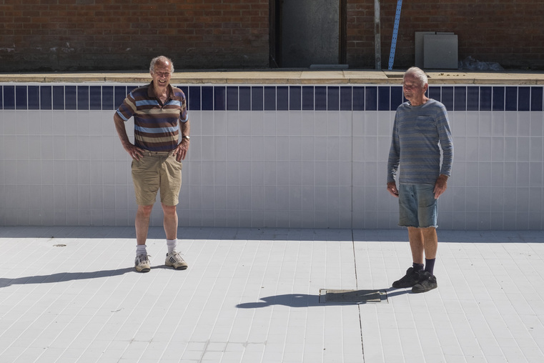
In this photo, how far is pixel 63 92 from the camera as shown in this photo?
7.93 m

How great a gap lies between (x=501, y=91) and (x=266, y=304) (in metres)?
3.18

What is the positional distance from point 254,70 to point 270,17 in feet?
2.64

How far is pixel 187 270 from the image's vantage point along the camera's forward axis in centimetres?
671

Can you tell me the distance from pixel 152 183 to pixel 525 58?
616cm

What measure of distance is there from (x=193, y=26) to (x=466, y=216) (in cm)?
460

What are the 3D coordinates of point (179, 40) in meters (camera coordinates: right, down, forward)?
(-1.12, -1.72, 11.11)

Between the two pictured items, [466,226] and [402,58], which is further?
[402,58]

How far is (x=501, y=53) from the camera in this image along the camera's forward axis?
36.6 feet

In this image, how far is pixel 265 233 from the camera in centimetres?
791

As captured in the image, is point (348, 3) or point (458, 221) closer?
point (458, 221)

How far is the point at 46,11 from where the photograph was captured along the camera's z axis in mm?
11034

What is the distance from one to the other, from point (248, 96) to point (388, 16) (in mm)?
3790

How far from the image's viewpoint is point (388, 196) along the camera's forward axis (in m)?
7.96

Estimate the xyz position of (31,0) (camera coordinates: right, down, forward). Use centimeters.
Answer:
(-294, -221, 1102)

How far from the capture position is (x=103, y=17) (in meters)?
11.1

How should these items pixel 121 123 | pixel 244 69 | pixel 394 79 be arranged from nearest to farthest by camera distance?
1. pixel 121 123
2. pixel 394 79
3. pixel 244 69

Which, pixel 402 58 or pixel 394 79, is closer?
pixel 394 79

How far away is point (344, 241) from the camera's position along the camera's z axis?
24.9 ft

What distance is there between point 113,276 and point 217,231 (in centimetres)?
159

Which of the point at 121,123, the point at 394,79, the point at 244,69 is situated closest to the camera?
the point at 121,123

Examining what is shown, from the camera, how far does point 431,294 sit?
6.11m

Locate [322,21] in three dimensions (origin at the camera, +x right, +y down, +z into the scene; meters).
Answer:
(0.63, -2.01, 11.46)
